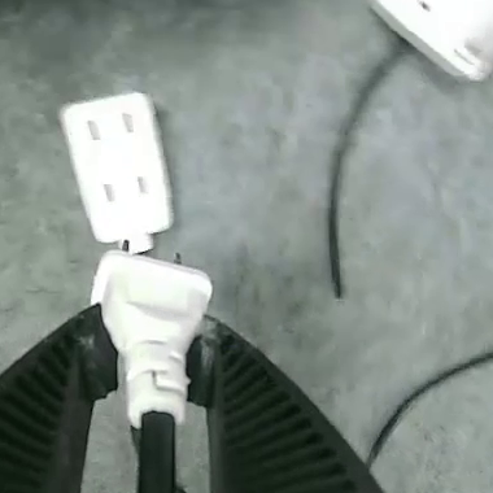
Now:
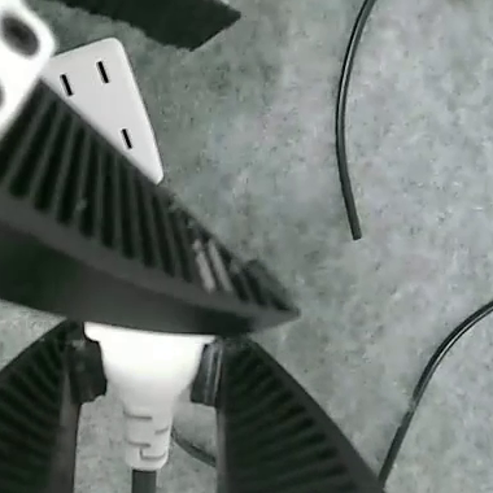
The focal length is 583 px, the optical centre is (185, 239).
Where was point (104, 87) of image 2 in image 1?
[127, 136]
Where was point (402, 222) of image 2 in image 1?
[380, 286]
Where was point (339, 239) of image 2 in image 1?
[322, 296]
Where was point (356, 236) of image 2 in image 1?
[337, 294]
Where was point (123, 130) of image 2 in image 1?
[139, 178]
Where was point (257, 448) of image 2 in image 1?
on the gripper
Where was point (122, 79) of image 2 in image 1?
[143, 131]
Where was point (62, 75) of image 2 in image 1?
[89, 121]
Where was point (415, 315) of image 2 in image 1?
[382, 373]
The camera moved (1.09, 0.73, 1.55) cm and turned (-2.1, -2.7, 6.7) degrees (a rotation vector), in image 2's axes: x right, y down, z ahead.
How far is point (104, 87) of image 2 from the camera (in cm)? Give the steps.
Same point in image 1: (127, 136)
Lens distortion: small
Without the rotation = (127, 136) rotated by (2.1, 2.7, -6.7) degrees = (141, 120)
Shift in x = 141 - 104 = 37 px
Pixels from centre = 141 - 185 = -44 px
Depth = (focal length × move right - pixels from centre × move ahead) / shift = (583 × 1.09 - (-44) × 1.55) / 37 = (635.47 - (-68.2)) / 37 = 703.67 / 37 = 19.0 cm
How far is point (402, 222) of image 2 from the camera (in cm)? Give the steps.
Same point in image 1: (380, 286)
Lens distortion: small
Without the rotation = (380, 286) rotated by (2.1, 2.7, -6.7) degrees = (414, 240)
Shift in y = 240 - 222 = 18 px
Pixels from centre = 240 - 239 = 1 px
Depth = (focal length × move down - pixels from centre × move ahead) / shift = (583 × 0.73 - 1 × 1.55) / 18 = (425.59 - 1.55) / 18 = 424.04 / 18 = 23.6 cm
